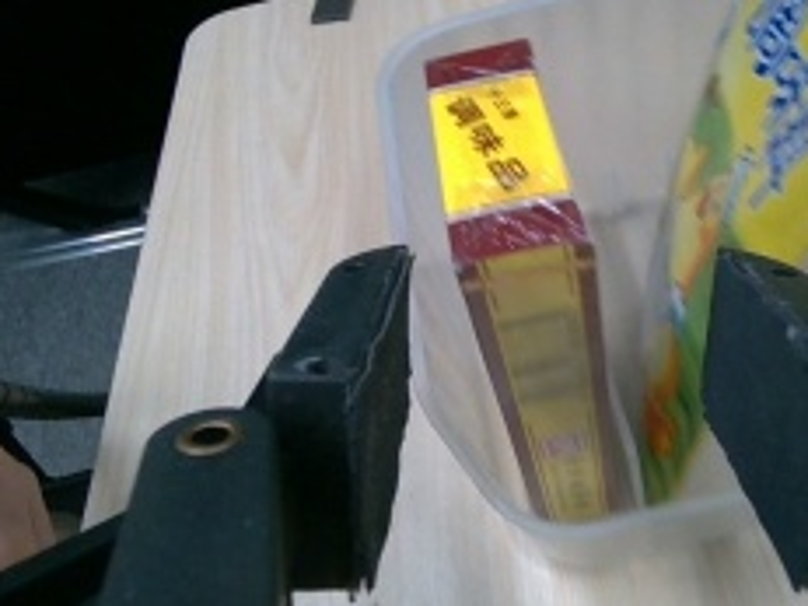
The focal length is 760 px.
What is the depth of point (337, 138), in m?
0.350
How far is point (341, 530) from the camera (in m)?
0.074
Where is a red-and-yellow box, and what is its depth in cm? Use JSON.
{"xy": [526, 338], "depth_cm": 14.0}
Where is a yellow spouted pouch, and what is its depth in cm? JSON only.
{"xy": [774, 92], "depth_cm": 15.3}
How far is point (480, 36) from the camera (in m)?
0.235
